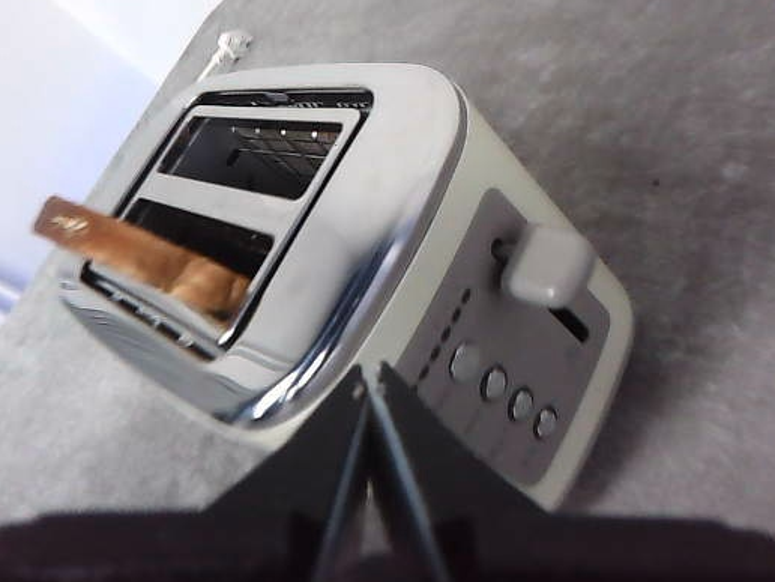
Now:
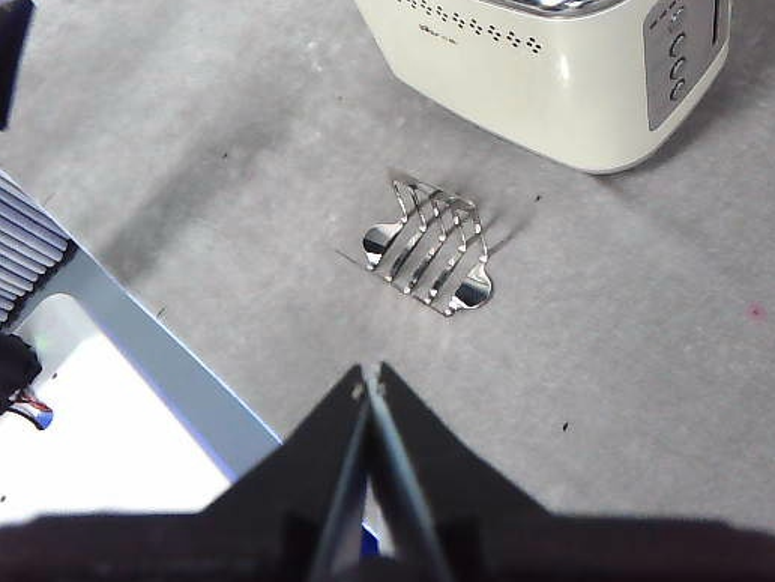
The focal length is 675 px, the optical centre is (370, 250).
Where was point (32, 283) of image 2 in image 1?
out of view
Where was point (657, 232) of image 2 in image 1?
out of view
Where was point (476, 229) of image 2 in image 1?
out of view
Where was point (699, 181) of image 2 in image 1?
hidden
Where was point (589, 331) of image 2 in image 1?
out of view
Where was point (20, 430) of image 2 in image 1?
out of view
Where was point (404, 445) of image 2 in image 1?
on the gripper
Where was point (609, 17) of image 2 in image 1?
hidden
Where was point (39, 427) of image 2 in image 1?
out of view
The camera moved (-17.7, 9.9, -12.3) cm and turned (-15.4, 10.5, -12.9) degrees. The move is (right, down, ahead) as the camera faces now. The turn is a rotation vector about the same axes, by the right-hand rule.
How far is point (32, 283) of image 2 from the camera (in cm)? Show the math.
In image 1: out of view, so can't triangulate
Depth by eye ≈ 169.3 cm
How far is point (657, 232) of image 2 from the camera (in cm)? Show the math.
In image 1: out of view, so can't triangulate
Depth by eye ≈ 44.5 cm
